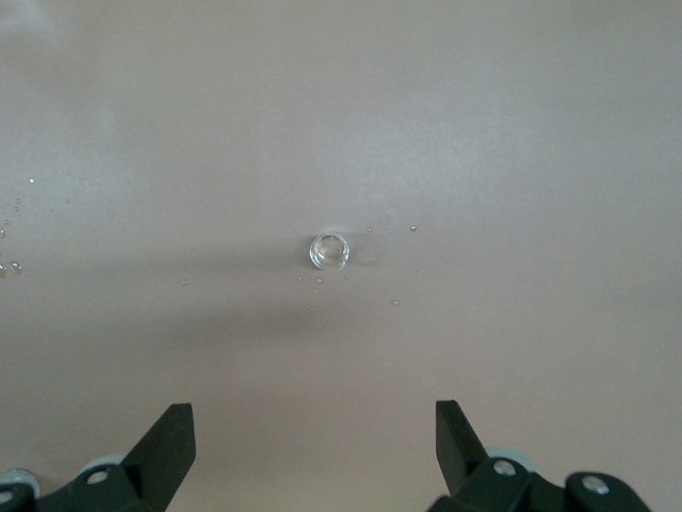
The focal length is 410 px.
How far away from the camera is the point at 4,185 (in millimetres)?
598

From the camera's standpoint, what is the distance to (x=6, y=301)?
0.622m

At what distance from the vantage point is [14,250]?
2.004 feet

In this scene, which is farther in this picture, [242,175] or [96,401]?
[96,401]

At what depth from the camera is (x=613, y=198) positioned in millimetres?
587

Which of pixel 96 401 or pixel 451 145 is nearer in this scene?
pixel 451 145

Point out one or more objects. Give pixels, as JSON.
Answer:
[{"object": "glass", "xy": [329, 252]}]

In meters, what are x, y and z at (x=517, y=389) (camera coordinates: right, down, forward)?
(0.267, 0.202, 0.628)

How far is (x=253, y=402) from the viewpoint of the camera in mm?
638

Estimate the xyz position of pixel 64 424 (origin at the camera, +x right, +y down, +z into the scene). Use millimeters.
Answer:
(-442, 263, 647)

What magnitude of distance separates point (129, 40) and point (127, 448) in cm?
61.4

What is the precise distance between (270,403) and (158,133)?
17.05 inches

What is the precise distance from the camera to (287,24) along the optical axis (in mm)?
562

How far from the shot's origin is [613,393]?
62.6cm

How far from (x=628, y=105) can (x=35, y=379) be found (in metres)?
0.968

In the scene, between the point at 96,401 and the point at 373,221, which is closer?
the point at 373,221

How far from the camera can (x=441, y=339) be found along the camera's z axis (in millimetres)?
619

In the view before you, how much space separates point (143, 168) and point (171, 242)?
0.114 meters
